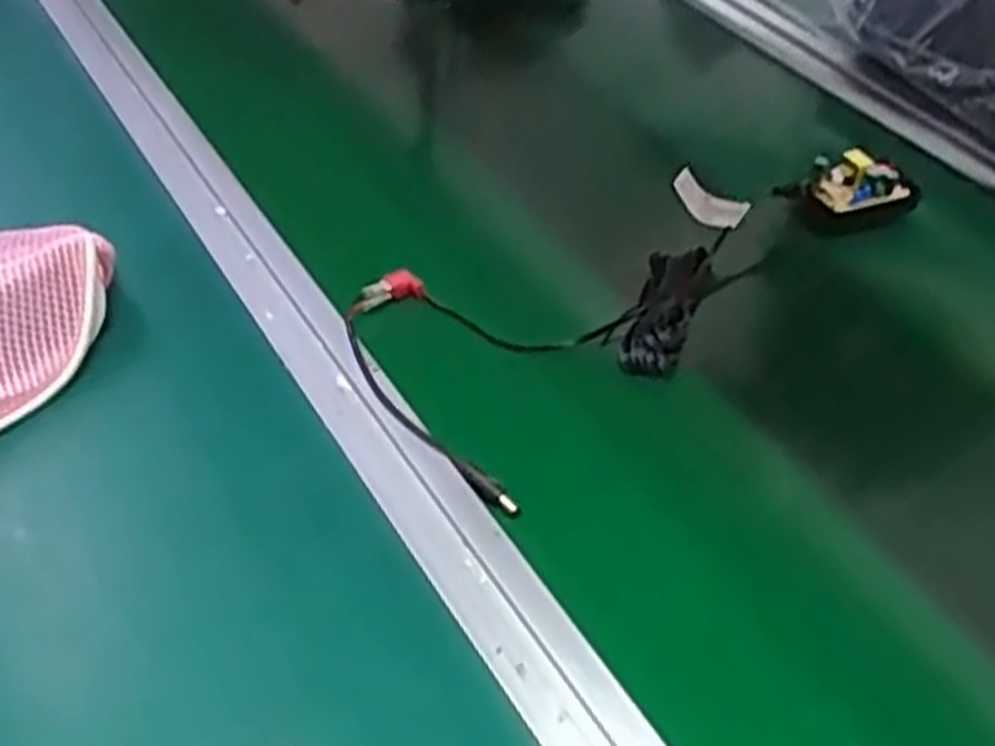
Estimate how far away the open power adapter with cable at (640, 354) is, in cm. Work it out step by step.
Edge pixels: (450, 463), (861, 147)
True span ~ 28.2 cm
Span in pixels = sqrt((861 - 450)**2 + (463 - 147)**2) = 518 px
Focal length ~ 1060 px
Depth = focal length * true span / span in pixels = 1060 * 28.2 / 518 = 57.7 cm
